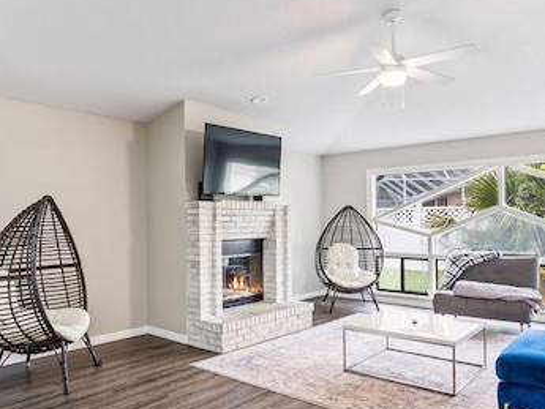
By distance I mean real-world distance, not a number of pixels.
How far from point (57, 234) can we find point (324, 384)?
293cm

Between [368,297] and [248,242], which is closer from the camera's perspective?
[248,242]

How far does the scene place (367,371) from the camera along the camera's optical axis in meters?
3.87

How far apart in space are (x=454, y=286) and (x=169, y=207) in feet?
11.8

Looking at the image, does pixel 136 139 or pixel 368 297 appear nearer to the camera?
pixel 136 139

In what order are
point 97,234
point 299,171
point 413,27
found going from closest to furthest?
1. point 413,27
2. point 97,234
3. point 299,171

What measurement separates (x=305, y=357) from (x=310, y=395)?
2.95 ft

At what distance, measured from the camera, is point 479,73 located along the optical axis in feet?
15.0

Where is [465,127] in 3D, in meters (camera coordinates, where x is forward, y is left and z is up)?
(6.01, -2.46, 0.98)

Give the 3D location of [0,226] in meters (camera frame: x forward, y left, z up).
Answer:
(4.01, 2.57, -0.21)

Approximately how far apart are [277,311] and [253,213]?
3.90 ft

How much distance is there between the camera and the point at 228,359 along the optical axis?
13.7ft

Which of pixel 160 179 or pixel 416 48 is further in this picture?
pixel 160 179

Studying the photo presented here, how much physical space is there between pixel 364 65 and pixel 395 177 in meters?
3.22

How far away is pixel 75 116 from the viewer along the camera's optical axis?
4.65 m

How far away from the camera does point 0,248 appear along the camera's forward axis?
11.9 ft

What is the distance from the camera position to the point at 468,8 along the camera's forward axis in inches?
138

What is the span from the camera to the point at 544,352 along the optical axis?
9.06 ft

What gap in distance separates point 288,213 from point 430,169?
8.26ft

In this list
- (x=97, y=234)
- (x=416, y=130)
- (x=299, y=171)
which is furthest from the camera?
(x=299, y=171)

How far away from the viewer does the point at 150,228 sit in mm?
5189

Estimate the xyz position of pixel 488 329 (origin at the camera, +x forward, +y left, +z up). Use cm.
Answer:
(544, -256, -150)

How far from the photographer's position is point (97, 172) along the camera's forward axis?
478 centimetres
